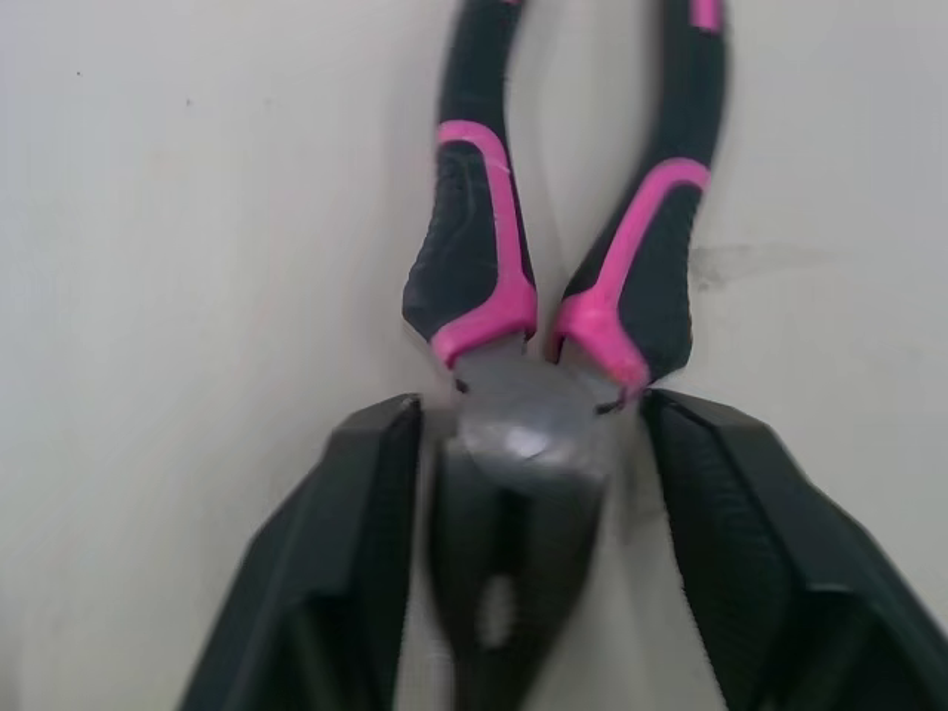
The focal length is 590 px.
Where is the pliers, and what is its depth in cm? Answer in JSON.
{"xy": [528, 462], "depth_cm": 7.6}
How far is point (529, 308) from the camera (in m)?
0.09
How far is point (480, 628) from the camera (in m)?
0.08
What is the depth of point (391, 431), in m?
0.08
